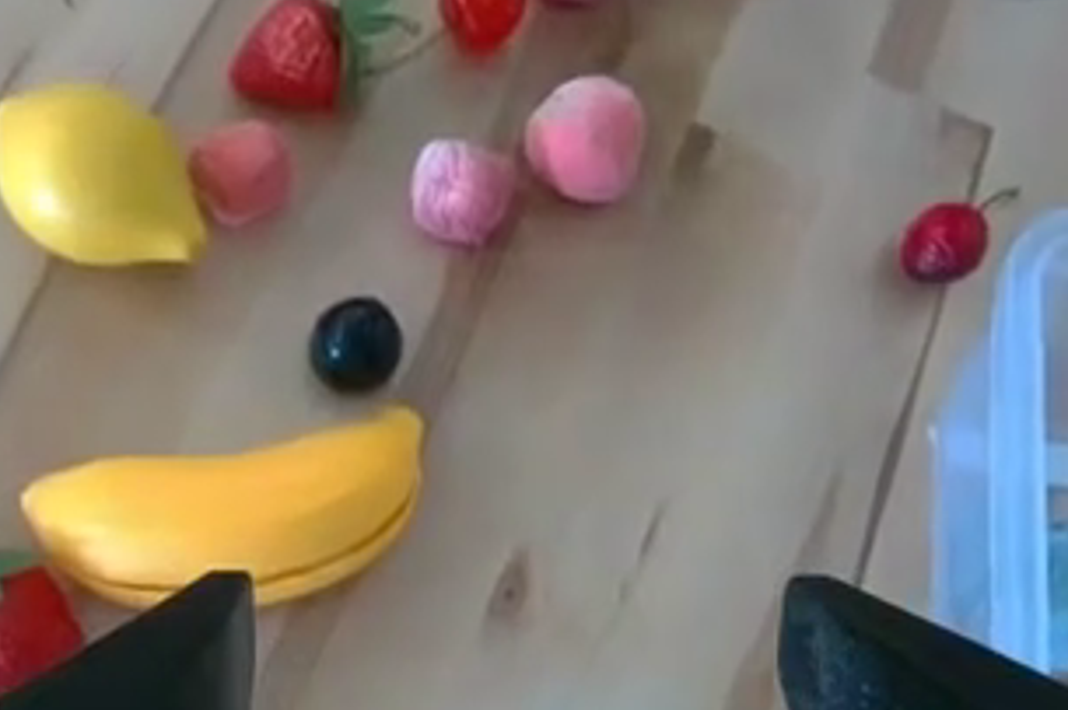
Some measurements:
If the frame were rotated by two half-turns, where would the dark berry sit relative to the lemon, left or right? Return JSON. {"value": "right"}
If a scanner bar swept this photo starting at its right side, which would it pass over sooner, the dark berry or the lemon? Return JSON. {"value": "the dark berry"}
Turn this picture through a full turn: is the banana then on the left or right of it? Return JSON. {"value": "left"}
Going by the picture, should the banana be shifted left or right to make it more off-centre? Return JSON. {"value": "left"}
